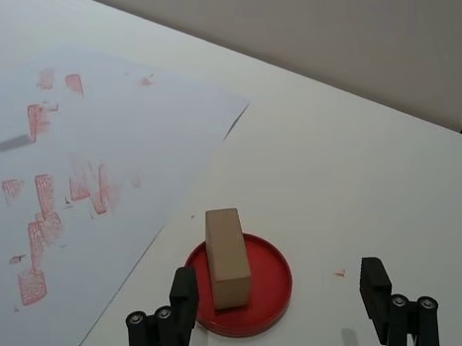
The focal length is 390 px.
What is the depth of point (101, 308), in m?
0.219
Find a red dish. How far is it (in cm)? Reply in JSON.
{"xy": [269, 286], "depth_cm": 23.6}
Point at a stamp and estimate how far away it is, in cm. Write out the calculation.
Pixel: (227, 257)
Edges: (220, 209), (235, 307)
Apparent size = √((235 − 220)² + (307 − 209)²) = 99 px
Actual size ≈ 5.5 cm
Depth = focal length × actual size ÷ apparent size = 390 × 5.5 ÷ 99 = 21.7 cm
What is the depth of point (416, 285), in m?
0.263
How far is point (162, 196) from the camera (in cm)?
27.4
